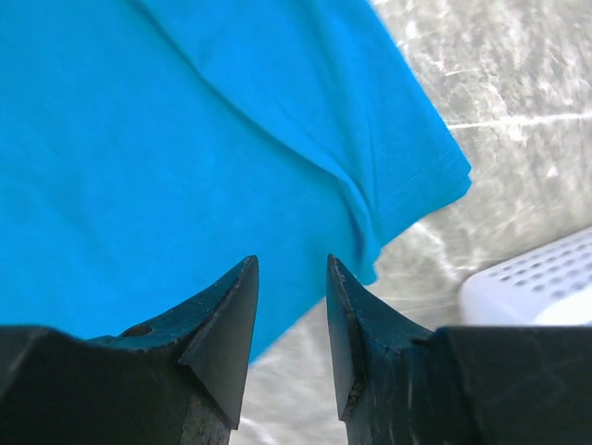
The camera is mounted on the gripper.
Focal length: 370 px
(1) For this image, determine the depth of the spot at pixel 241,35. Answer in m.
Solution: approx. 0.192 metres
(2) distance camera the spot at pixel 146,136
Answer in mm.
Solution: approx. 201 millimetres
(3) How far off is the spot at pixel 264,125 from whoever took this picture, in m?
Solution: approx. 0.206 metres
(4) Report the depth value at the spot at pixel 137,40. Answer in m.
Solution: approx. 0.188 metres
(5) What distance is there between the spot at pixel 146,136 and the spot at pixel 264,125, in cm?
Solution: approx. 6.5 centimetres
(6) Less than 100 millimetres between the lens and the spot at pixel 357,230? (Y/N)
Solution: N
